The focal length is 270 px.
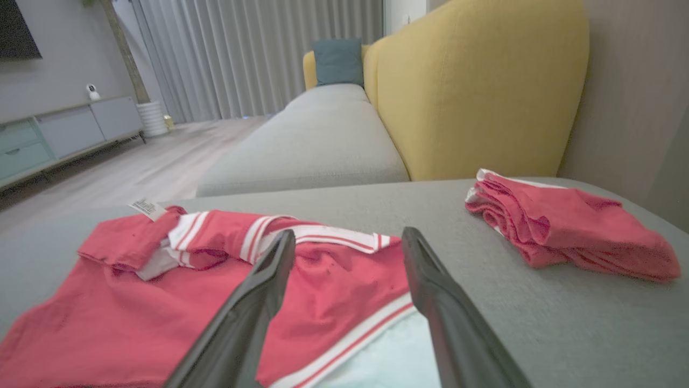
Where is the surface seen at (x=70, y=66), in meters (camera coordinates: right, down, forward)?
(-2.556, -1.397, 2.315)

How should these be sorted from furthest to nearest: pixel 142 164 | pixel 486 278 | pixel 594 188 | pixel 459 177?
pixel 142 164, pixel 459 177, pixel 594 188, pixel 486 278

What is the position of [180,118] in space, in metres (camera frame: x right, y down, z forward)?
(-2.350, -1.389, 3.731)

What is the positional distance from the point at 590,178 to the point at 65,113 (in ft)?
10.26

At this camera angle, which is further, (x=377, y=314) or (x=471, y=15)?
(x=471, y=15)

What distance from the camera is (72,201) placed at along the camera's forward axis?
156.7 centimetres

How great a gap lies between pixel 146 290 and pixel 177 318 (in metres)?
0.06

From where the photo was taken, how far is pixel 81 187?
1.78 m

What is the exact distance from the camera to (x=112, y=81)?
109.19 inches

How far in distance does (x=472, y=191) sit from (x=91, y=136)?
3038 millimetres

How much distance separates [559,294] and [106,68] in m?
4.03

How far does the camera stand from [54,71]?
7.117 feet

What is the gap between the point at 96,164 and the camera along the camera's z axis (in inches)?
89.32

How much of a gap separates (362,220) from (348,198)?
3.08 inches

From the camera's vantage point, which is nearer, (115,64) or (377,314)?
(377,314)

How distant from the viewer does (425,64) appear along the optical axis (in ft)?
1.77

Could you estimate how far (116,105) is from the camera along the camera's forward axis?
2424mm

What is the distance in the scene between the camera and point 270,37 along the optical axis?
10.667 feet

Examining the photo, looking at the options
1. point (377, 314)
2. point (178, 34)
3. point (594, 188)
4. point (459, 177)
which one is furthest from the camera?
point (178, 34)

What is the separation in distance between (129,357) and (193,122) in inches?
170.11

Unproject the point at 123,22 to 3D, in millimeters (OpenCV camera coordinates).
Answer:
(-2518, -2207, 2857)

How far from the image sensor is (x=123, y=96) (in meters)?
2.51

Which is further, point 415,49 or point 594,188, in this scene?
point 415,49
